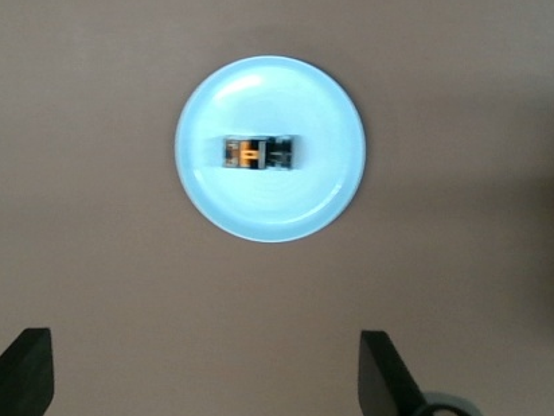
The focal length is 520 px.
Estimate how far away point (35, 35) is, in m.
0.552
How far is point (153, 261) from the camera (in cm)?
57.3
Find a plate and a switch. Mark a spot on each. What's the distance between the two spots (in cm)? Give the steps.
Plate: pixel (268, 96), depth ≈ 51.9 cm
Switch: pixel (260, 155), depth ≈ 49.8 cm
Gap in the image plane ≈ 6.0 cm
Depth gap = 51.9 - 49.8 = 2.1 cm
Total distance = √(gap in the image plane² + depth gap²) = √(6.0² + 2.1²) = 6.4 cm
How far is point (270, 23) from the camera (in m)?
0.512
